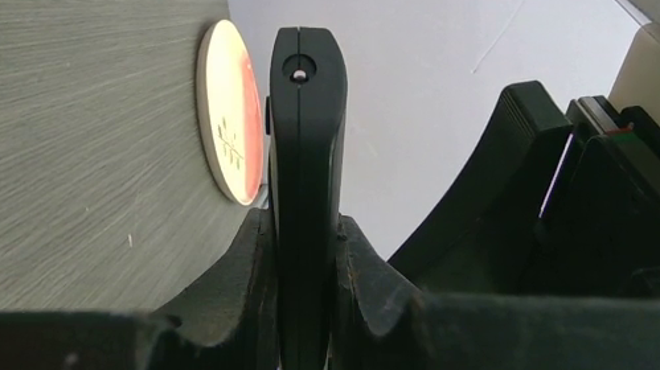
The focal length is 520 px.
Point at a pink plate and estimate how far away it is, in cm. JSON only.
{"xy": [230, 112], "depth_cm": 58.4}
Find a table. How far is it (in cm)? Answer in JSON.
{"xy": [52, 173], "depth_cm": 27.4}
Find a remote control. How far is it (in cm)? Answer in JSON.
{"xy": [308, 147], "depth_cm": 8.6}
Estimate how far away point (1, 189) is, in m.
0.238
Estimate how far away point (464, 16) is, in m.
0.668
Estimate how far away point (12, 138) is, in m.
0.247
